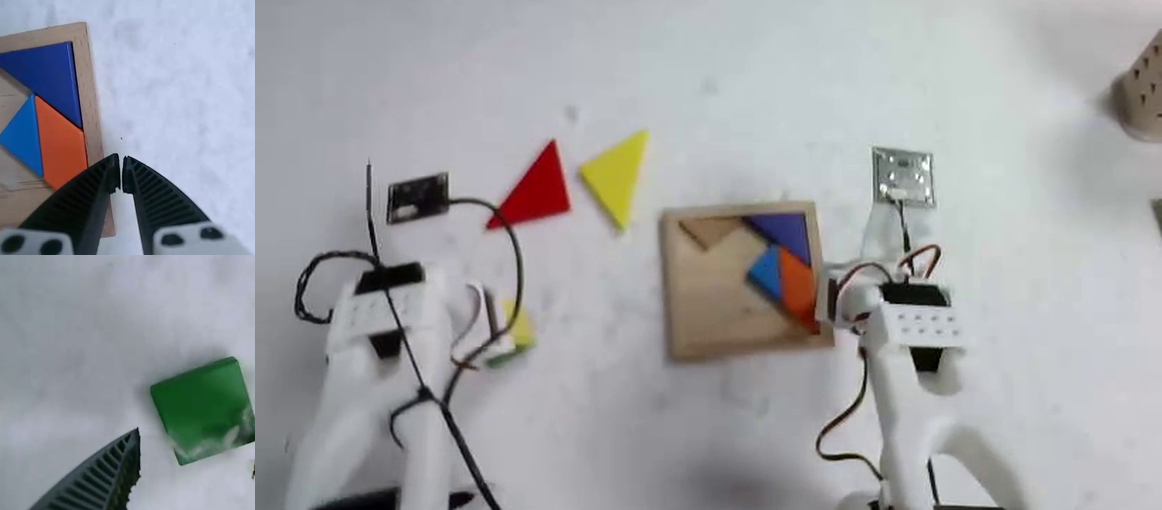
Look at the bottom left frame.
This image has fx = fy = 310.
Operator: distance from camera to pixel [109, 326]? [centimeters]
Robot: 11.9 centimeters or so.
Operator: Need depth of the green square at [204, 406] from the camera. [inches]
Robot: Its depth is about 4.6 inches.
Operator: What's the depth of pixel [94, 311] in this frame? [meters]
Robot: 0.118 meters or so.
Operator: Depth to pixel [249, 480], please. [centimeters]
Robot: Somewhere near 13.3 centimeters.
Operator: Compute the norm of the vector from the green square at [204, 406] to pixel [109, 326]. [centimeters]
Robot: Best guess: 4.8 centimeters.
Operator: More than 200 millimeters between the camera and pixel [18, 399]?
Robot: no
